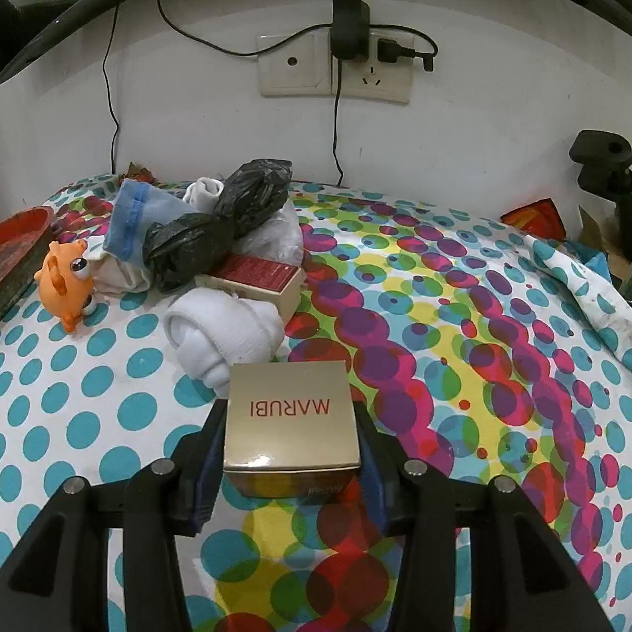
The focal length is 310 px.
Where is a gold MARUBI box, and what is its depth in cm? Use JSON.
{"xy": [291, 420], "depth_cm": 9.9}
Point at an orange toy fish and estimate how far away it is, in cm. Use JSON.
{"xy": [66, 279], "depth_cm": 17.5}
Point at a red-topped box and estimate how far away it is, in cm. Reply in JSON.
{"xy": [258, 279], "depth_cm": 18.0}
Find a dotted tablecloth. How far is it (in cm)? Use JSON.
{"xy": [41, 405], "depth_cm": 15.1}
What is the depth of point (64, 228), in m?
0.335
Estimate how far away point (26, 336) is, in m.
0.196
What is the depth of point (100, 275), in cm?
21.1
